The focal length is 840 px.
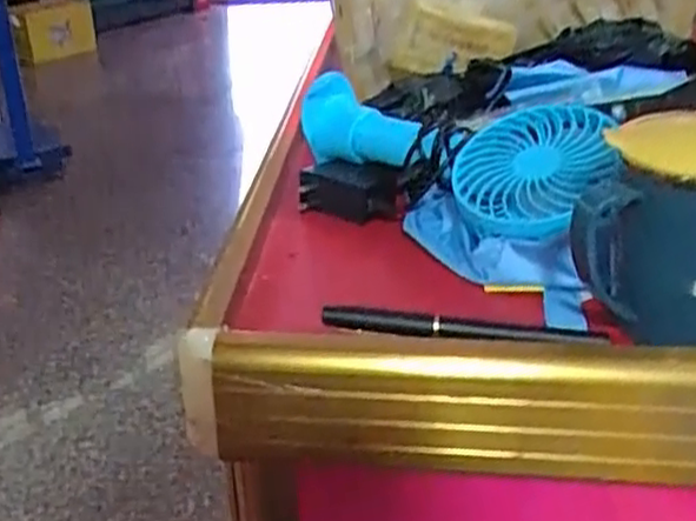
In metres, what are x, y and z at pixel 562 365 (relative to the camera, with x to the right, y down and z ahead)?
(0.097, 0.047, 0.386)

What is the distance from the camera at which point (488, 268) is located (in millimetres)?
491

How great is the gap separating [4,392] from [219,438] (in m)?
1.121

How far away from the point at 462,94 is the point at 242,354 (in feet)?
1.038

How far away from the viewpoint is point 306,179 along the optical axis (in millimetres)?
562

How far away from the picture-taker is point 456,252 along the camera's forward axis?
1.734 ft

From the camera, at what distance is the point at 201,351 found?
39.6cm

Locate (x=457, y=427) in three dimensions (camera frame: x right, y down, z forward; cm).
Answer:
(5.1, 7.9, 40.0)

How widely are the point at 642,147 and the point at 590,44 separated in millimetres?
221

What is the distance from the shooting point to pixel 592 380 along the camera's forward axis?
38.6 centimetres

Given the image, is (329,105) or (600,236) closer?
(600,236)

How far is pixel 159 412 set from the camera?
54.10 inches

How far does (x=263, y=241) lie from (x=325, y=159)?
10.1cm

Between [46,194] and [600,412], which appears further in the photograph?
[46,194]

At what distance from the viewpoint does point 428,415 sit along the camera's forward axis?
39.8 cm

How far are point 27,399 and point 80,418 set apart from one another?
0.319 ft

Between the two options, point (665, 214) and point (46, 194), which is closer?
point (665, 214)

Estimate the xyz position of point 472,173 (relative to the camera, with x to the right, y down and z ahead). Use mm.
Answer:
(77, -54, 523)

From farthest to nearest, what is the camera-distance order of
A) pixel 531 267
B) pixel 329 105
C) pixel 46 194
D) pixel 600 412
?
pixel 46 194 → pixel 329 105 → pixel 531 267 → pixel 600 412

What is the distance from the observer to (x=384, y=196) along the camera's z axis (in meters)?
0.558

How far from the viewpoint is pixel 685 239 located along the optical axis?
40.5cm

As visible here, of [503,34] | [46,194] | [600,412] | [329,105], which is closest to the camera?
[600,412]

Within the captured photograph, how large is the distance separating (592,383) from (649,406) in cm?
2.8
